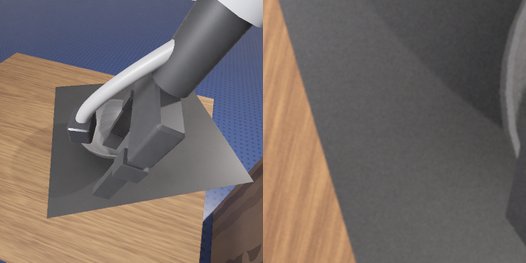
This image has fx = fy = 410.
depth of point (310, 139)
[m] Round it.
0.24

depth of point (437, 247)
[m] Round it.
0.27

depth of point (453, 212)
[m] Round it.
0.27

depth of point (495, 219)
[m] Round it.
0.28

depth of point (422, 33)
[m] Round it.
0.25

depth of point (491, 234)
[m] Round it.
0.28

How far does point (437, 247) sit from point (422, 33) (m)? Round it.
0.13

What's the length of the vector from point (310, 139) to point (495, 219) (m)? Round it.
0.12

